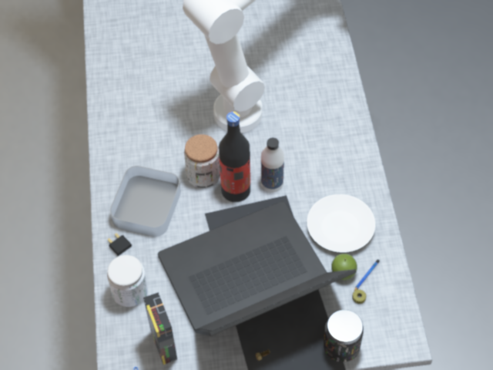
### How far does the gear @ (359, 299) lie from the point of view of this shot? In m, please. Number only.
2.22

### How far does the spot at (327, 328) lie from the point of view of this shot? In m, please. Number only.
2.08

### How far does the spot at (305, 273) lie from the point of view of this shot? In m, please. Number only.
2.27

